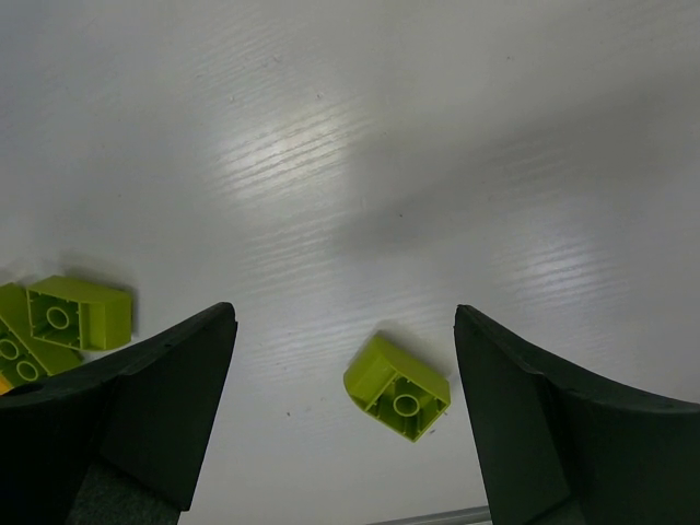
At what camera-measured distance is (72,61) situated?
0.205 metres

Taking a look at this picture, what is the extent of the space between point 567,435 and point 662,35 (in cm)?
17.6

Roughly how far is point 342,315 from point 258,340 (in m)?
0.052

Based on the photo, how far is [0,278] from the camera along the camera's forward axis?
0.828 feet

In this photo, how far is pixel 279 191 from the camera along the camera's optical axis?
0.211 meters

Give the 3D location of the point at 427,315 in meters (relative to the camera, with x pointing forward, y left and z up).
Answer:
(0.220, -0.034, -0.029)

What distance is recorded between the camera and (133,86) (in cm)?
20.5

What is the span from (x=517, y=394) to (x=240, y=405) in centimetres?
20.6

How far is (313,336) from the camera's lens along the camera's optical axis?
0.768ft

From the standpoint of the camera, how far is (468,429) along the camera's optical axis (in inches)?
9.40

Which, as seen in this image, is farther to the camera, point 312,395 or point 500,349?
point 312,395

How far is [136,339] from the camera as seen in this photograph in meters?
0.252

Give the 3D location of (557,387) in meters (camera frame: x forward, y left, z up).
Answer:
(0.077, -0.036, -0.023)

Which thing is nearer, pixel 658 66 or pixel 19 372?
pixel 658 66

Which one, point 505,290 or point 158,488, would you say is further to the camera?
point 505,290

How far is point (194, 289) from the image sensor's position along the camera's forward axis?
236 millimetres

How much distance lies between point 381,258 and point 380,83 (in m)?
0.081

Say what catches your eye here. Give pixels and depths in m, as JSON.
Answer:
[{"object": "lone upturned lime brick", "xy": [396, 386], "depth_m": 0.222}]
